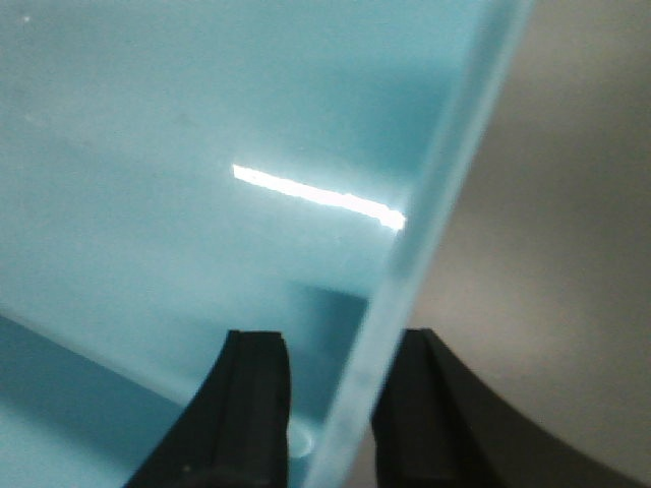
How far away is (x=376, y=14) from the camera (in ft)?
0.665

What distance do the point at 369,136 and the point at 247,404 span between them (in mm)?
138

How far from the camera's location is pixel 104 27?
21.8cm

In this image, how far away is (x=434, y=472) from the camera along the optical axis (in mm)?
72

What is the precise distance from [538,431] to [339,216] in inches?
5.22

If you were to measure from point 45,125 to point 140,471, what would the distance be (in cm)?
19.7

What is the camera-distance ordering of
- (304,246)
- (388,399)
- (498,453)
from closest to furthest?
(498,453) < (388,399) < (304,246)

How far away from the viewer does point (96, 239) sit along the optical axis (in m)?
0.213

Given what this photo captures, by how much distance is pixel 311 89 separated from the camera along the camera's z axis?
0.204 meters

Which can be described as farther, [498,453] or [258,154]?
[258,154]

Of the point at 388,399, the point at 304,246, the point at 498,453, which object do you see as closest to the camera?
the point at 498,453

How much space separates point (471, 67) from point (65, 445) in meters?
0.212

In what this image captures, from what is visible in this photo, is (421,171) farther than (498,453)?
Yes

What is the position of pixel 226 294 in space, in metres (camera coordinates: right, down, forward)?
(-0.039, 0.026, 0.200)

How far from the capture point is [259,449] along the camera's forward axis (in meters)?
0.073

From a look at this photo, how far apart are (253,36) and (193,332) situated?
0.123m

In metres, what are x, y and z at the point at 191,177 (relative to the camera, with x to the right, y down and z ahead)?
(-0.055, -0.021, 0.209)

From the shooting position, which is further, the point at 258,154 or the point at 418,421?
the point at 258,154

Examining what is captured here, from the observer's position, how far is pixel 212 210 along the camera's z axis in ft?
0.671

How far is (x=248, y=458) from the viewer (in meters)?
0.071

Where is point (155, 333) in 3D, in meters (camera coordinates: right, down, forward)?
(-0.070, 0.044, 0.208)

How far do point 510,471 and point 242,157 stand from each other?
6.52 inches

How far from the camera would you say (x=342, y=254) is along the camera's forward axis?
20.0 cm
